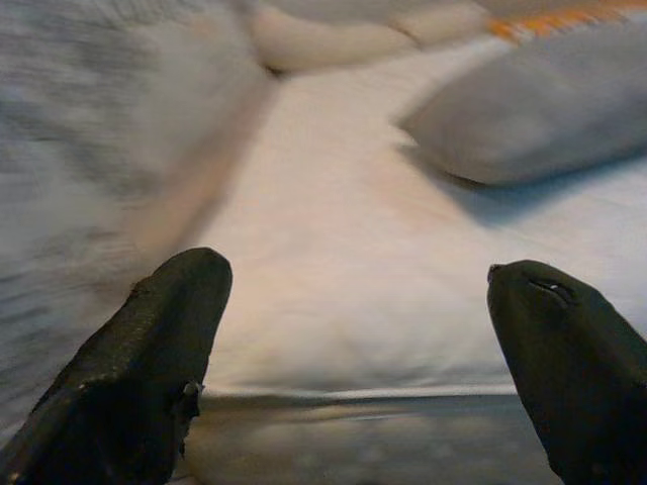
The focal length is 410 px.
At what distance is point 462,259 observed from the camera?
439mm

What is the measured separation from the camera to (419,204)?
0.541 meters

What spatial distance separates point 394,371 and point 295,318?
0.350ft

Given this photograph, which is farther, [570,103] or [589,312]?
[570,103]

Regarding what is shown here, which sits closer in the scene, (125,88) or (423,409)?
(423,409)

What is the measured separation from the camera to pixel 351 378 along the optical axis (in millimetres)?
381

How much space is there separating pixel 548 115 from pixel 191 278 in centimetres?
45.3

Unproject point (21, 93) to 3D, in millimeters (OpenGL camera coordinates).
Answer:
(-260, 128, -351)

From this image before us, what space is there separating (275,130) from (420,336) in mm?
621

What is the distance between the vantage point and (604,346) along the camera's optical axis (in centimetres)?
6.4

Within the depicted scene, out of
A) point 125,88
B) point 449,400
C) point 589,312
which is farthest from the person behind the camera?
point 125,88

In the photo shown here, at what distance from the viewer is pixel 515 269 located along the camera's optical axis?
3.55 inches

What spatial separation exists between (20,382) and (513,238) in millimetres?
449

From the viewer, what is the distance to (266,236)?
0.528m

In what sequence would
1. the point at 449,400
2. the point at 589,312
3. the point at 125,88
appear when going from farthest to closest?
the point at 125,88 > the point at 449,400 > the point at 589,312

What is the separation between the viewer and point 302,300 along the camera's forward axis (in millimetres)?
424

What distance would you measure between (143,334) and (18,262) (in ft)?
1.003

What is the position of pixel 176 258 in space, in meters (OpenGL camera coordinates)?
(-0.033, -0.003, -0.091)

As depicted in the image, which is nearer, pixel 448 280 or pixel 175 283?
pixel 175 283

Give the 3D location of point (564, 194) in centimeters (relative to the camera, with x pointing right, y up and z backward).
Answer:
(28.9, 6.0, -50.2)

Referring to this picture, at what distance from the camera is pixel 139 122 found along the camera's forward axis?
0.468 metres

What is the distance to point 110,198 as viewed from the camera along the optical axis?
41.1 centimetres

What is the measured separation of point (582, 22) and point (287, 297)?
129.9 centimetres
